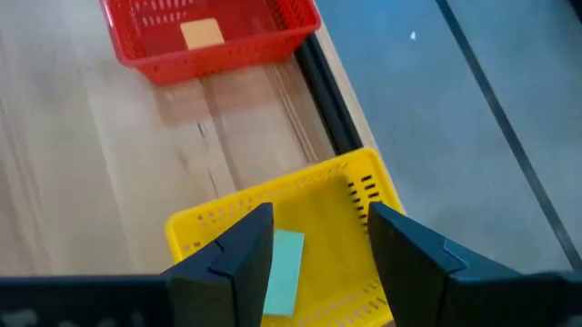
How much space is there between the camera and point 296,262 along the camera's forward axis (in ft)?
0.740

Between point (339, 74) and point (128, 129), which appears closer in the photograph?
point (128, 129)

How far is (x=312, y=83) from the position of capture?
285 millimetres

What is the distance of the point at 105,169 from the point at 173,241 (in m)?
0.102

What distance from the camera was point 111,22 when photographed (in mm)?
206

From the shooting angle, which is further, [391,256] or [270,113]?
[270,113]

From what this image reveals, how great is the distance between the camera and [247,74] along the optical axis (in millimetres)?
277

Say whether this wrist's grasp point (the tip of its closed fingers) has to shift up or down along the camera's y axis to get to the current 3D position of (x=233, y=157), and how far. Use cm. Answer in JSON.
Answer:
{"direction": "up", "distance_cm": 2.5}

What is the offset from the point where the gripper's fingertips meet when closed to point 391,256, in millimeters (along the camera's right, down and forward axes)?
(17, 8, -25)

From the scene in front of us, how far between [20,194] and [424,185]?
0.901 metres

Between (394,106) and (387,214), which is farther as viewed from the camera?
(394,106)

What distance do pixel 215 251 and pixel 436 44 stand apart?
1.233 m

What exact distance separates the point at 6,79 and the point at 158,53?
11.2cm

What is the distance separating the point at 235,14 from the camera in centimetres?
29.0

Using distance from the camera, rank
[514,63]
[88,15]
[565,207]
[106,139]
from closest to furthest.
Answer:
1. [106,139]
2. [88,15]
3. [565,207]
4. [514,63]

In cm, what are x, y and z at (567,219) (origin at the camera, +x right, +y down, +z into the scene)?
(94.3, 19.0, 101.8)

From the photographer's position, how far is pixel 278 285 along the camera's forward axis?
218 mm

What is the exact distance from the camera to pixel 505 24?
46.78 inches

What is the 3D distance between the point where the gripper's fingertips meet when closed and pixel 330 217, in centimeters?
15.2

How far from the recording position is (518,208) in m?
0.977

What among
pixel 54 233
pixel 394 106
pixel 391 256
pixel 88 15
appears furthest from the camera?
pixel 394 106

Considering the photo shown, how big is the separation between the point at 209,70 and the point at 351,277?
0.216 meters

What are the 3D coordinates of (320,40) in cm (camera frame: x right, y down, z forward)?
(2.5, -12.8, 30.2)

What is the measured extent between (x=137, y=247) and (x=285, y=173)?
0.128m

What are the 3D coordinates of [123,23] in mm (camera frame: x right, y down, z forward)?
(-137, -112, 231)

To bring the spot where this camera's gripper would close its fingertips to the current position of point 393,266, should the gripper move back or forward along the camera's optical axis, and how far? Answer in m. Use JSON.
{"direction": "back", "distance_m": 0.026}

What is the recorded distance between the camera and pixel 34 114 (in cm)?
22.5
